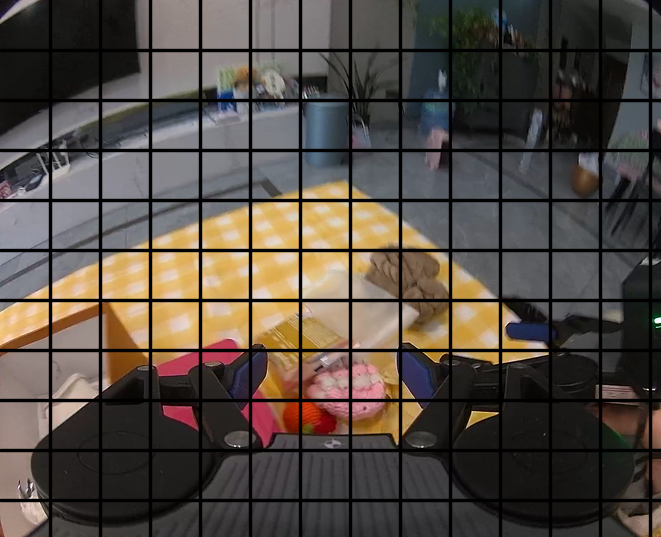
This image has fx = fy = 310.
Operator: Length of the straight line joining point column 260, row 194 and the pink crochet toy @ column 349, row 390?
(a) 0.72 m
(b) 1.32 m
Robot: b
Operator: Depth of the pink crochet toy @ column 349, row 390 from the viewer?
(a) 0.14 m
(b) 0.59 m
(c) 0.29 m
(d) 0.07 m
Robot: c
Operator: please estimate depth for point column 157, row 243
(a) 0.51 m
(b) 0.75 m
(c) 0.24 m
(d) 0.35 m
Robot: a
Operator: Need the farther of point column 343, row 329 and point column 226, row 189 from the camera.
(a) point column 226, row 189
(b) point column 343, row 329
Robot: a
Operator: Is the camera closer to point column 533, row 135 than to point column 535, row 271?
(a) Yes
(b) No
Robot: b
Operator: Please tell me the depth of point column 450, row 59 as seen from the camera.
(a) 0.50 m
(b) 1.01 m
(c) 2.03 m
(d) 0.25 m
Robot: c
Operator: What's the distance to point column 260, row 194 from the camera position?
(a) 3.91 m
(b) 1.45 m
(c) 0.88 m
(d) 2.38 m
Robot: b
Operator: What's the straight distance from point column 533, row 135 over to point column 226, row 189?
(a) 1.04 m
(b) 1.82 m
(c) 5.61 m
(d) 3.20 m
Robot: d
